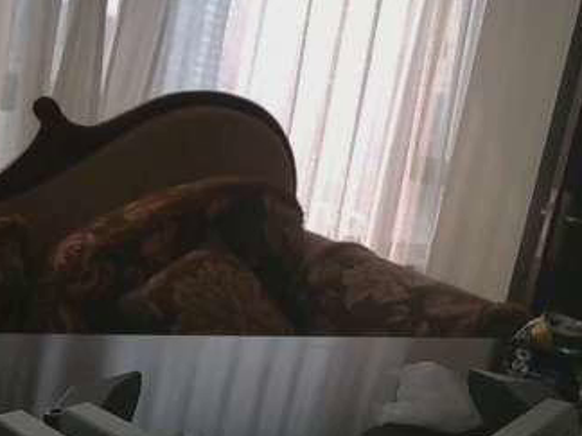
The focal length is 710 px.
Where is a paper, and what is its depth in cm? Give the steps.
Location: (430, 395)
Edge pixels: (428, 427), (437, 365)
Apparent size = sqrt((437 - 428)**2 + (427 - 365)**2) = 63 px
True size ~ 5.0 cm
Depth = focal length * true size / apparent size = 710 * 5.0 / 63 = 56.3 cm
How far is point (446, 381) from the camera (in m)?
0.57
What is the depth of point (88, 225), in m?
1.70
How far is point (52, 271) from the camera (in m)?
1.57
